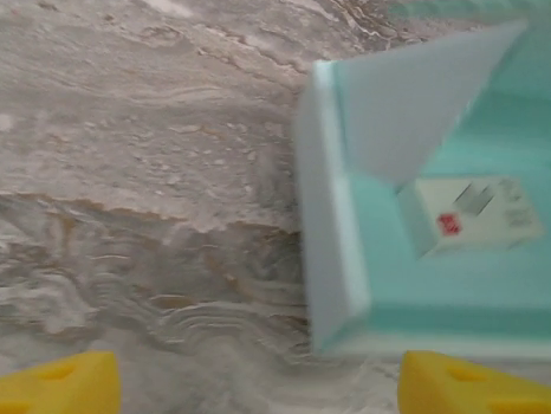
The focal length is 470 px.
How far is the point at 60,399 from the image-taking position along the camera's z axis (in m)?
0.069

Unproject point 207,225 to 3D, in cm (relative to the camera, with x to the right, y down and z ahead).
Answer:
(-2.9, 0.8, 19.5)

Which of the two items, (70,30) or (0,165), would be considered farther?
(70,30)

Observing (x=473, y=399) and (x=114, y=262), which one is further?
(x=114, y=262)

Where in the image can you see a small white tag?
(471,214)

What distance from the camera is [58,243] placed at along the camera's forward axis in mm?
179

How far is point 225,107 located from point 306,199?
0.078 m

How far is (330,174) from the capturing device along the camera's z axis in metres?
0.157

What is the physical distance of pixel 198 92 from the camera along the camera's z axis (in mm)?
232

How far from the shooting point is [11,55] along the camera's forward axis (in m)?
0.222

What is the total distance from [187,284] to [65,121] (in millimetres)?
98

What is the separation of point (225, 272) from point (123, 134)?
0.082m

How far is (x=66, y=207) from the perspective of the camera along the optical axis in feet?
0.615

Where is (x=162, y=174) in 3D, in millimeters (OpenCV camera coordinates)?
(-50, -14, 204)

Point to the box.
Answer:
(459, 285)

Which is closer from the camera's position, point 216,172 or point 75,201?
point 75,201

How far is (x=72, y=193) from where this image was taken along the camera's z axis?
19.1 centimetres

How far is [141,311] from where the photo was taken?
172 mm

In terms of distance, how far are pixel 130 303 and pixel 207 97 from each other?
4.34 inches
